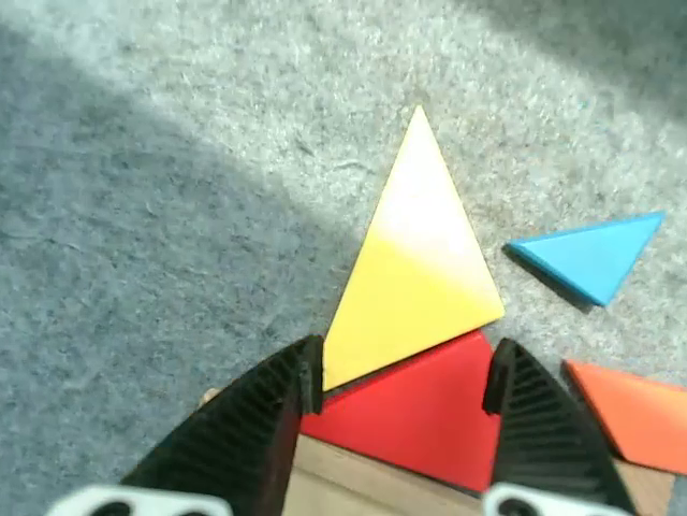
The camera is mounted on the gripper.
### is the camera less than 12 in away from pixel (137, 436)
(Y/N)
Y

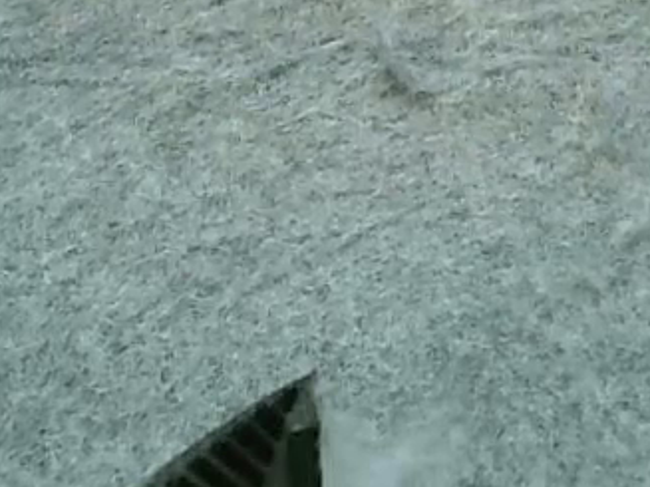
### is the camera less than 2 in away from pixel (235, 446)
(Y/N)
N

